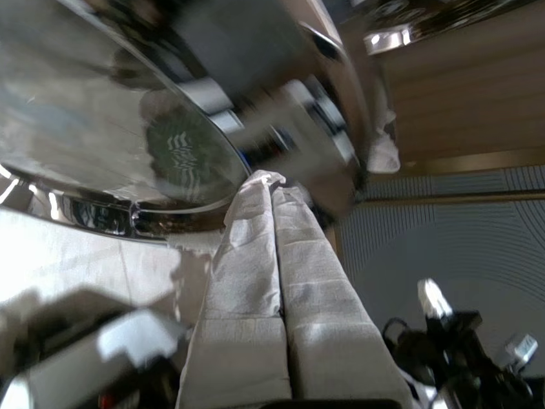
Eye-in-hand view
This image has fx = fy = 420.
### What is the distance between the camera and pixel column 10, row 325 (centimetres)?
80.2 cm.

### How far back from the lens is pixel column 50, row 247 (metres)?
0.880 m.

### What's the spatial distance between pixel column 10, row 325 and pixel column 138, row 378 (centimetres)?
29.3 cm.

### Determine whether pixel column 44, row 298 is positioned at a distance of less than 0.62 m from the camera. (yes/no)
No.

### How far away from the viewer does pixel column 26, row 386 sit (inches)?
25.6 in.

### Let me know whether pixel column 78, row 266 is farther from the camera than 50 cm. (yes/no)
Yes.

